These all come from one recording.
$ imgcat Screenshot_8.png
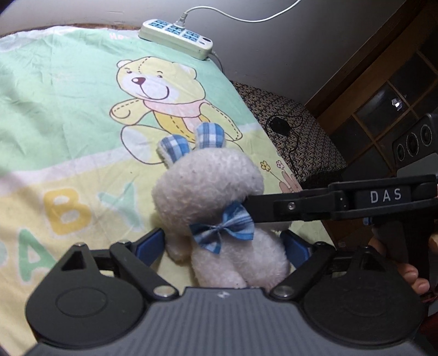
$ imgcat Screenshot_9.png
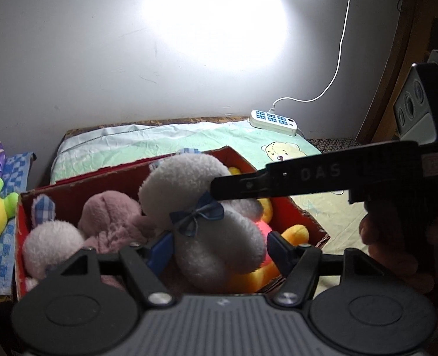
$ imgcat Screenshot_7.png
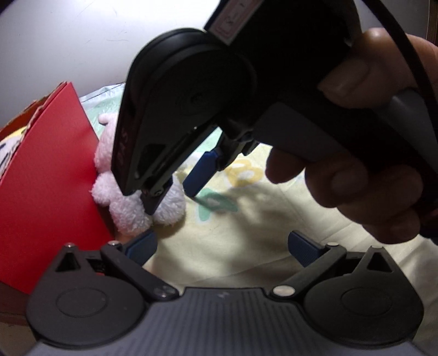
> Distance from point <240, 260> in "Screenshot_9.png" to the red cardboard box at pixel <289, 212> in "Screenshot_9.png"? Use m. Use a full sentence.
The real-world distance between the red cardboard box at pixel <289, 212> in "Screenshot_9.png" and point <240, 260> in "Screenshot_9.png" is approximately 0.120 metres.
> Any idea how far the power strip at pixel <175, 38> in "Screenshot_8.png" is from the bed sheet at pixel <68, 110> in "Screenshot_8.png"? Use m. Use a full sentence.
The power strip at pixel <175, 38> in "Screenshot_8.png" and the bed sheet at pixel <68, 110> in "Screenshot_8.png" sit about 0.289 metres from each other.
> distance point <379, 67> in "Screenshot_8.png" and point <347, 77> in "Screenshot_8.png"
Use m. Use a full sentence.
A straight line from point <379, 67> in "Screenshot_8.png" to point <347, 77> in "Screenshot_8.png" would be 0.261 metres long.
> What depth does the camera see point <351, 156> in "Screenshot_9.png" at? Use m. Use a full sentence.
Point <351, 156> in "Screenshot_9.png" lies at roughly 0.084 metres from the camera.
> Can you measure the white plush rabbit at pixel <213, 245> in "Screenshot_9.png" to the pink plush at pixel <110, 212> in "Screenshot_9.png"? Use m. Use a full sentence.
From the white plush rabbit at pixel <213, 245> in "Screenshot_9.png" to the pink plush at pixel <110, 212> in "Screenshot_9.png" it is 0.101 metres.
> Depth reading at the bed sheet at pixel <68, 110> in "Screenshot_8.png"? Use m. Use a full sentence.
The bed sheet at pixel <68, 110> in "Screenshot_8.png" has a depth from the camera of 0.159 metres.
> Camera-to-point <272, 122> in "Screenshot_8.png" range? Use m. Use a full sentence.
Point <272, 122> in "Screenshot_8.png" is at a depth of 0.665 metres.
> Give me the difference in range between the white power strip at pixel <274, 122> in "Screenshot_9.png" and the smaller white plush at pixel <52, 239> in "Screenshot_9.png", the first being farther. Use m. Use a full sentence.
Relative to the smaller white plush at pixel <52, 239> in "Screenshot_9.png", the white power strip at pixel <274, 122> in "Screenshot_9.png" is further back by 0.585 metres.
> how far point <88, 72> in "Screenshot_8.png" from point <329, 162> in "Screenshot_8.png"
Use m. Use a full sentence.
Between point <88, 72> in "Screenshot_8.png" and point <329, 162> in "Screenshot_8.png", the distance is 0.893 metres.
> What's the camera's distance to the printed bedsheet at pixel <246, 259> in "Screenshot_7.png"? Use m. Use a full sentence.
Seen from the camera, the printed bedsheet at pixel <246, 259> in "Screenshot_7.png" lies at a depth of 0.149 metres.
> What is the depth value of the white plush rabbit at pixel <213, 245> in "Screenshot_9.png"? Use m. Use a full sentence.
From the look of it, the white plush rabbit at pixel <213, 245> in "Screenshot_9.png" is 0.153 metres from the camera.
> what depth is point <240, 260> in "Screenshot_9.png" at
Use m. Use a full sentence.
From where the picture was taken, point <240, 260> in "Screenshot_9.png" is about 0.148 metres away.
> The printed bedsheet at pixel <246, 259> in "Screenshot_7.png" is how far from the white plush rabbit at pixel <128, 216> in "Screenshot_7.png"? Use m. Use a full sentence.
The actual distance between the white plush rabbit at pixel <128, 216> in "Screenshot_7.png" and the printed bedsheet at pixel <246, 259> in "Screenshot_7.png" is close to 0.099 metres.
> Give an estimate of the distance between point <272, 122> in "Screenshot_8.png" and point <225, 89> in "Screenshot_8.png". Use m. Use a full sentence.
Measured point to point, point <272, 122> in "Screenshot_8.png" and point <225, 89> in "Screenshot_8.png" are 0.353 metres apart.
